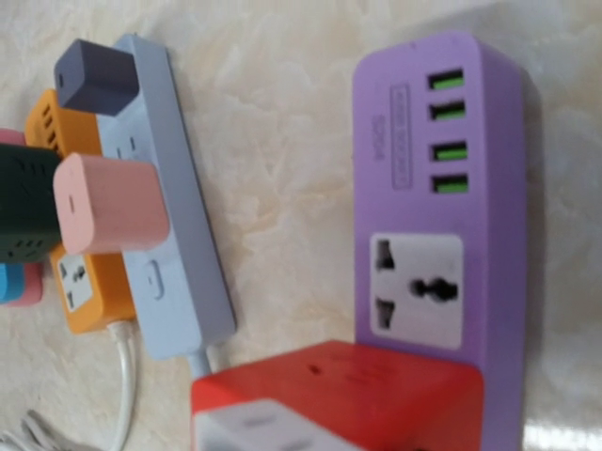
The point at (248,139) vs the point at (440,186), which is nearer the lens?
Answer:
the point at (440,186)
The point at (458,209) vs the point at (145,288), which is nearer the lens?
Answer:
the point at (458,209)
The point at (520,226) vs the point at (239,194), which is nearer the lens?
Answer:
the point at (520,226)
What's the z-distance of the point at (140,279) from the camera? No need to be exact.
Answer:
approx. 9 inches
